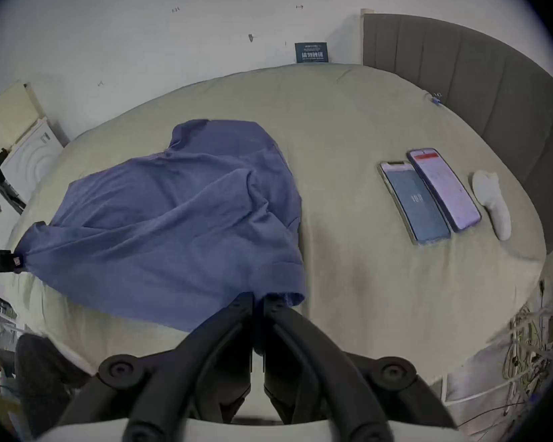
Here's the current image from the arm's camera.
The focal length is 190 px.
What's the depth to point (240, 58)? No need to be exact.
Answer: 74 centimeters
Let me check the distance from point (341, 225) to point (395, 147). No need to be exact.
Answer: 20 centimeters
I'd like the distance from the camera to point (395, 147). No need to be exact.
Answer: 28 centimeters
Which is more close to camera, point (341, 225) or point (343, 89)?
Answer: point (341, 225)
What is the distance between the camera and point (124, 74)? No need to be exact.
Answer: 63 centimeters
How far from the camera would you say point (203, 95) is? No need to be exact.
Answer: 57 centimeters
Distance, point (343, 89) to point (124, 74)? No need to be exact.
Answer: 119 centimeters
